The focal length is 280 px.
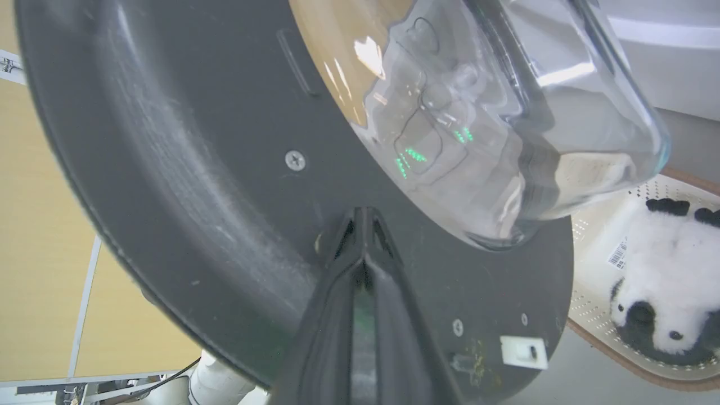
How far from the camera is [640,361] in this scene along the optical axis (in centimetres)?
31.8

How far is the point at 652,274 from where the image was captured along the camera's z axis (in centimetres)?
34.5

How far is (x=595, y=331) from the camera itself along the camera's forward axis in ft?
1.217

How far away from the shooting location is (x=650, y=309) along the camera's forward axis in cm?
33.8
